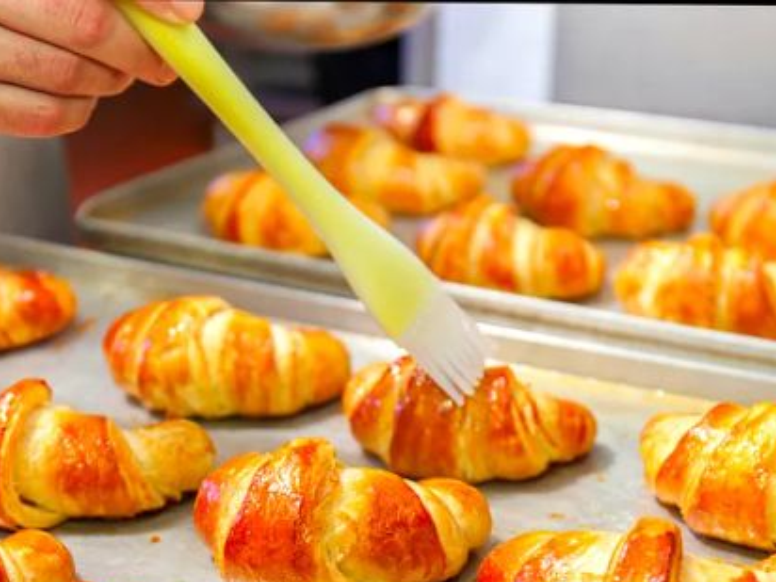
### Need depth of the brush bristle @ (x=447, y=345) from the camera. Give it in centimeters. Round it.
Close to 80 cm.

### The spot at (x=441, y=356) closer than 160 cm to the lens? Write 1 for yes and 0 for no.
1

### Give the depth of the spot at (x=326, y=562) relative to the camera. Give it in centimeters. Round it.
Around 73 cm.

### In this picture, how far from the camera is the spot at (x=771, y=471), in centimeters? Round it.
Somewhere near 75 cm.

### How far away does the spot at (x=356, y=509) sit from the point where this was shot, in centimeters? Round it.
Around 74 cm.

